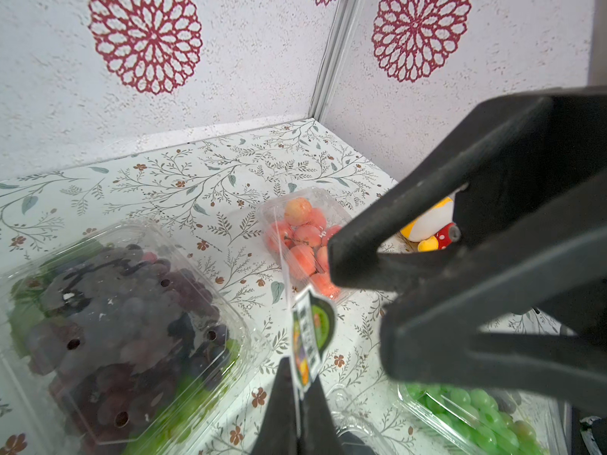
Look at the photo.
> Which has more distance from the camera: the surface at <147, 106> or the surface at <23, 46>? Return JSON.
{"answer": "surface at <147, 106>"}
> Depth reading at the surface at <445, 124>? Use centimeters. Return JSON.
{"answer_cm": 57.5}
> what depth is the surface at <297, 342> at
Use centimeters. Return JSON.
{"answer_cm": 7.4}
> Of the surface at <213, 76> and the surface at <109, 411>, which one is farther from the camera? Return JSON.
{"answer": "surface at <213, 76>"}
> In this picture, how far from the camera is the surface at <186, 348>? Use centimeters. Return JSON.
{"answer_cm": 21.3}
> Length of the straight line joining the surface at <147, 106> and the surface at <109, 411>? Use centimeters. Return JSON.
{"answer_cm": 44.9}
